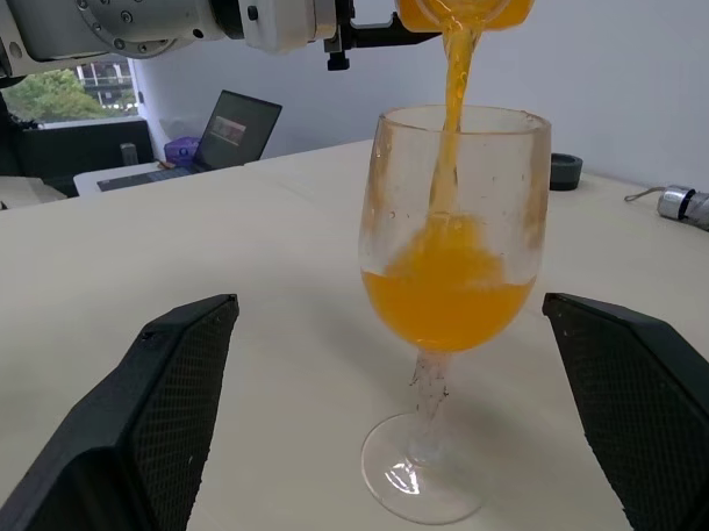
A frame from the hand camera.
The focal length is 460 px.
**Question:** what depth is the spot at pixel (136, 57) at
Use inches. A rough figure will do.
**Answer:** Close to 10 inches.

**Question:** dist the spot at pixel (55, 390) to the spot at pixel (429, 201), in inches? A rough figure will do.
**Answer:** About 10 inches, straight-line.

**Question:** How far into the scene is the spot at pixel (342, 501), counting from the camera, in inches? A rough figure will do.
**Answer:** Somewhere near 8 inches.

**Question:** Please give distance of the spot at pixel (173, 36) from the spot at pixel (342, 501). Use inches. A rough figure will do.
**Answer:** Looks like 10 inches.

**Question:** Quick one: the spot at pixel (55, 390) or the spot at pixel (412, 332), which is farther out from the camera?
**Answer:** It would be the spot at pixel (55, 390).

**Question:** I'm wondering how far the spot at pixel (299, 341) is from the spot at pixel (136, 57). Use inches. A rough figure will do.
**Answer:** That's roughly 8 inches.

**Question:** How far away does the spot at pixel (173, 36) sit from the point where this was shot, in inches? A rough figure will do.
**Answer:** Roughly 10 inches.

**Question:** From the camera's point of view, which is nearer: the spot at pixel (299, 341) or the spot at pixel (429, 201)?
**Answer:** The spot at pixel (429, 201) is nearer.

